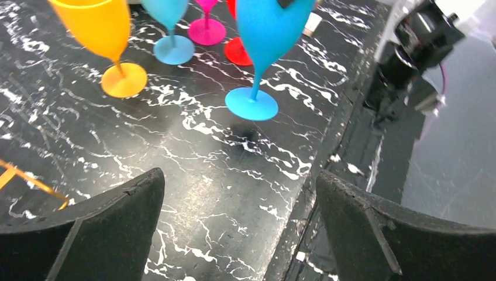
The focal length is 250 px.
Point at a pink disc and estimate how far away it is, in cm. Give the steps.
Pixel: (205, 32)
Endpoints: (190, 26), (224, 37)
Apparent size = sqrt((224 - 190)**2 + (37 - 26)**2) = 36 px
Actual size ~ 7.2 cm
Depth = focal length * actual size / apparent size = 250 * 7.2 / 36 = 50.0 cm
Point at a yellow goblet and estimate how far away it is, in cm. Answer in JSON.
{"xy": [95, 20], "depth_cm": 28.8}
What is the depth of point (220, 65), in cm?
47.3
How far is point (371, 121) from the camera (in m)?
0.457
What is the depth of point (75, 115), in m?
0.395
